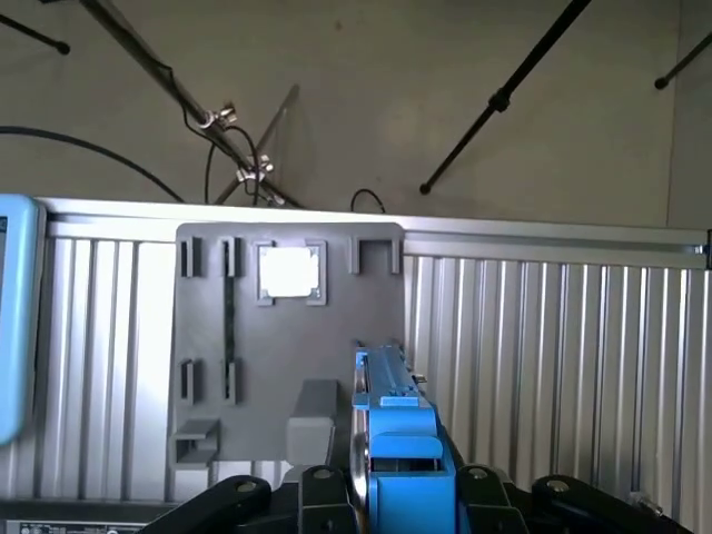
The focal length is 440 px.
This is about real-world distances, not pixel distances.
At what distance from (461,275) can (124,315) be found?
12.41 inches

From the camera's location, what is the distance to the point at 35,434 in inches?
15.49

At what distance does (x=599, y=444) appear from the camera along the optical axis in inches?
16.21

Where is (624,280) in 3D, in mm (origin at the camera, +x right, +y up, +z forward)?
(259, -8, 418)

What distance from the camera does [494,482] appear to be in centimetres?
9.6

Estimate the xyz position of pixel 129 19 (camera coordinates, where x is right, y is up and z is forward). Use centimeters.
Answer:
(-64.6, 72.4, 123.9)

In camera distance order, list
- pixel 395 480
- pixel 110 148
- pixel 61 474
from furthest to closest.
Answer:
pixel 110 148
pixel 61 474
pixel 395 480

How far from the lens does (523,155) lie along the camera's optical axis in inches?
50.01

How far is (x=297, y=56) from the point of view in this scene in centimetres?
125.4

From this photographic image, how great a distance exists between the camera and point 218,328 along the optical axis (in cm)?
39.6

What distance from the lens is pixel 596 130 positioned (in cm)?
127.9

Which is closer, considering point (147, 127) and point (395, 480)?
point (395, 480)

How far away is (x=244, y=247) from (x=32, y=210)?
0.18 m

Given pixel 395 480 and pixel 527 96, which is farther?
pixel 527 96

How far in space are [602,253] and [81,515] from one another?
53.0cm

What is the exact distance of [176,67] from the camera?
1.24 metres

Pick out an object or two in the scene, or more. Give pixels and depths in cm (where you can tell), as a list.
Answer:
- little silver chip (289,272): 38.7 cm
- disk (359,454)
- ribbed metal desk (557,367): 41.3 cm
- grey fixture plate (334,346): 40.0 cm

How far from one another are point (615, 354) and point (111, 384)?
47.4 centimetres
